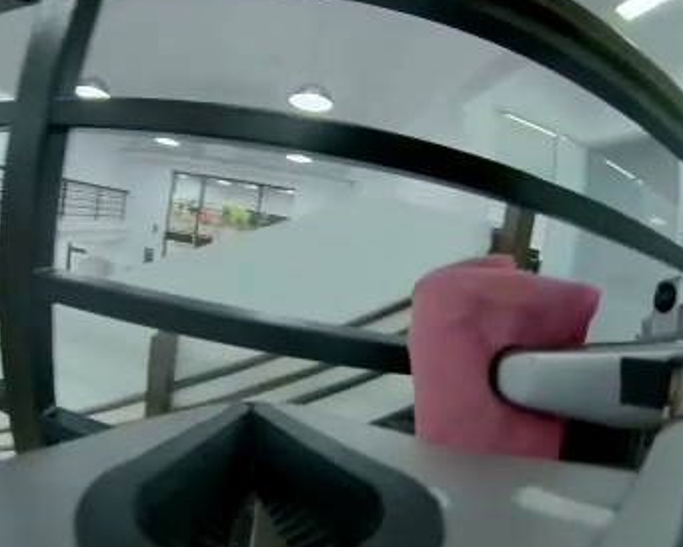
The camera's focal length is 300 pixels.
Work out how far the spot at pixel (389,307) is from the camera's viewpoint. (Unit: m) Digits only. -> 1.74
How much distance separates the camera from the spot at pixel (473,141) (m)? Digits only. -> 2.91
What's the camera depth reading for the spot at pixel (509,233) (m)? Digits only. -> 1.79
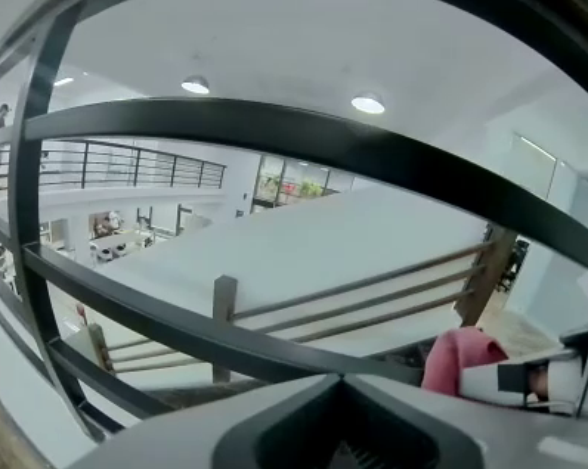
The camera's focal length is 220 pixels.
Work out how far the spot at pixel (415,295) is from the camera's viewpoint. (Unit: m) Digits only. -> 1.43
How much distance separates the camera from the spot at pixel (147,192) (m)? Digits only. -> 4.73
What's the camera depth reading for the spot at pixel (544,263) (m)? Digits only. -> 1.83
